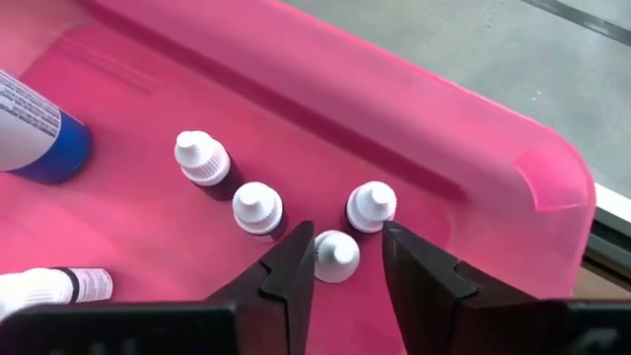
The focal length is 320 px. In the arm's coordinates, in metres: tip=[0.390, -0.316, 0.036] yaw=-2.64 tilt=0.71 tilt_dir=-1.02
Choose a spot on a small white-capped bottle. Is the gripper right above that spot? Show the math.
Small white-capped bottle: at (336, 255)
Where the gripper would land: (351, 232)
Offset right in the picture ≈ -0.006 m
Offset up in the picture ≈ -0.008 m
Picture right, in the arm's axes = (cos(yaw), sin(yaw)) = (cos(-2.64), sin(-2.64)) = (-0.877, -0.481)
Picture up, in the arm's axes = (-sin(yaw), cos(yaw)) = (0.481, -0.877)
Move = offset right · picture right + offset up · picture up = -0.006 · (-0.877, -0.481) + (-0.008) · (0.481, -0.877) = (0.001, 0.010) m
Goal = tip + move = (0.390, -0.316) + (0.001, 0.010) = (0.391, -0.306) m
Length of the move = √(0.001² + 0.010²) = 0.010 m
Lined up (within 0.02 m)? 0.010 < 0.02, so yes
